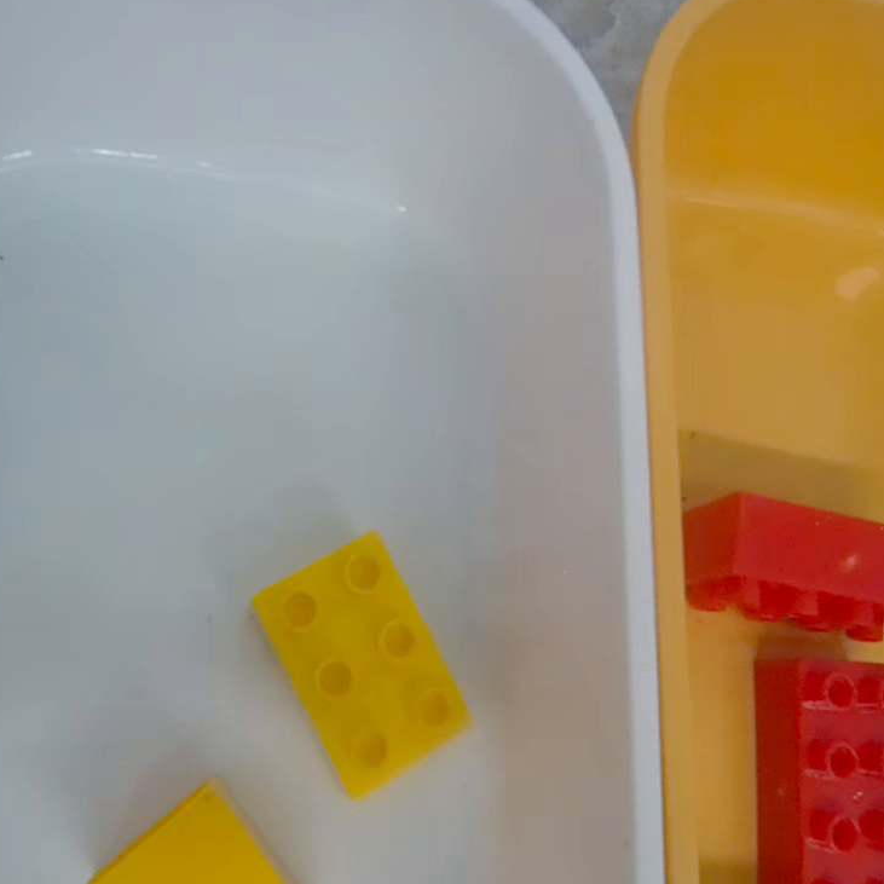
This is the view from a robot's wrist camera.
- To widen the gap between the small red lego @ (793, 562) and the yellow brick @ (341, 618) by nudging only the yellow brick @ (341, 618), which side of the yellow brick @ (341, 618) do you touch, left or right, in the camera's view?
- Right.
- If you average the pixel positions of the small red lego @ (793, 562) and the yellow brick @ (341, 618), is the result to the left or right of the yellow brick @ (341, 618)?
- Right.
- Where, right or left, would the white tub @ (140, 266) be in a left-right mirrored copy of the picture?
- Right.
- Should the operator aim the camera further right or left to push the white tub @ (140, 266) out of the frame sooner?
- Right.
